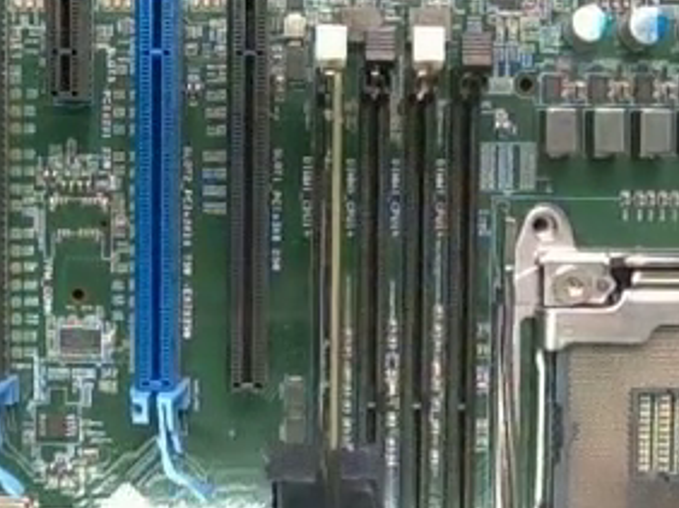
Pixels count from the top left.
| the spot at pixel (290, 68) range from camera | 214 mm |
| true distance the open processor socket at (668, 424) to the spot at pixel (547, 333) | 36 mm |
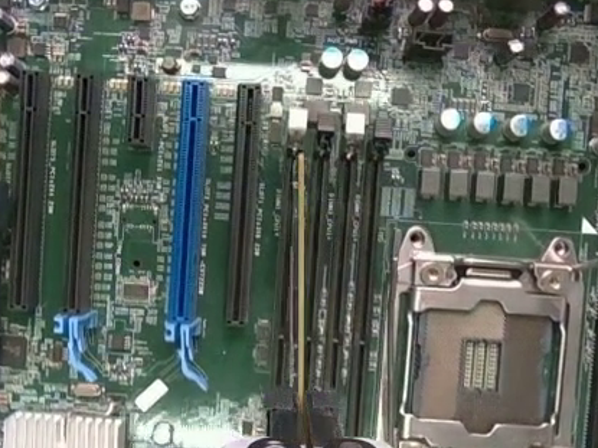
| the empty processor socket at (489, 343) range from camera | 221 mm |
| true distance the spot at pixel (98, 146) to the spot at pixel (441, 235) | 136 mm |
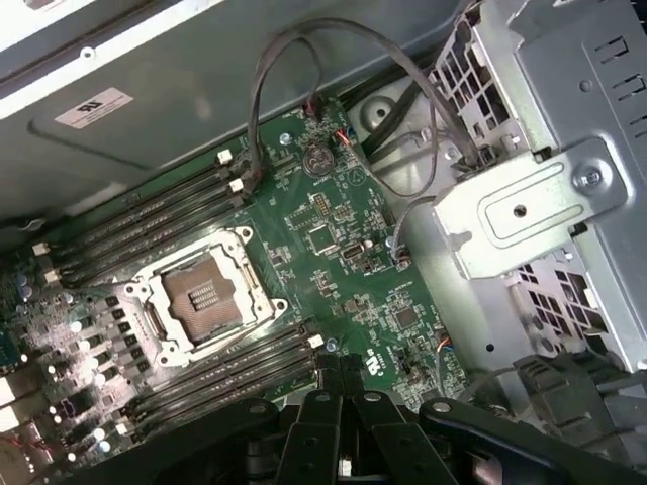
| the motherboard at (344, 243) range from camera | 275 mm |
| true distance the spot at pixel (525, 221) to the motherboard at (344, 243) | 119 mm |
